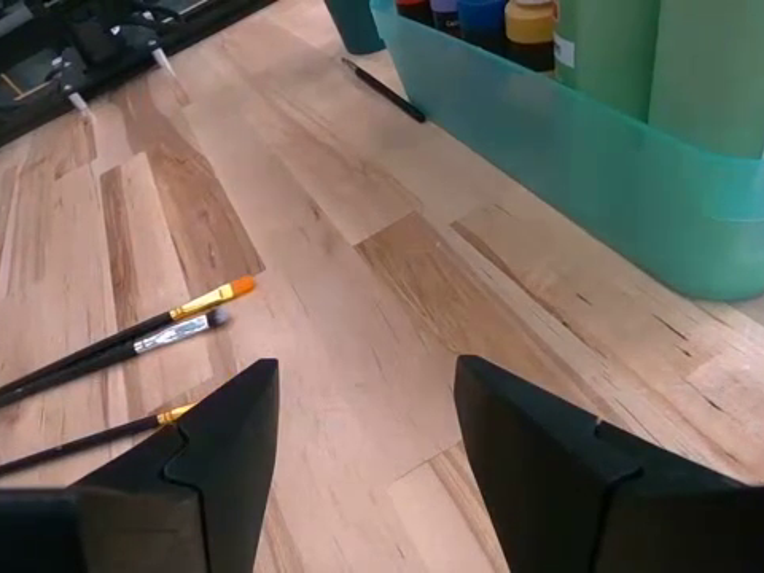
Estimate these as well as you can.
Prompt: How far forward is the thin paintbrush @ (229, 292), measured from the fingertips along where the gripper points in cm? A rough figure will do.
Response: 16

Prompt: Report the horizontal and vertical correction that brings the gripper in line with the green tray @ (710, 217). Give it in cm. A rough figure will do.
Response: right: 10; up: 2

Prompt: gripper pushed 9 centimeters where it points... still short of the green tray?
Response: No.

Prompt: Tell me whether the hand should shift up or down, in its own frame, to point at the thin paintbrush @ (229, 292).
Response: down

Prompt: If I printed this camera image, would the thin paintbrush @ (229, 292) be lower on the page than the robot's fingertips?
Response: No.

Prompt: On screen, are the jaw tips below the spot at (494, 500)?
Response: No.

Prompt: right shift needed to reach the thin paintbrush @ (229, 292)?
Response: No.

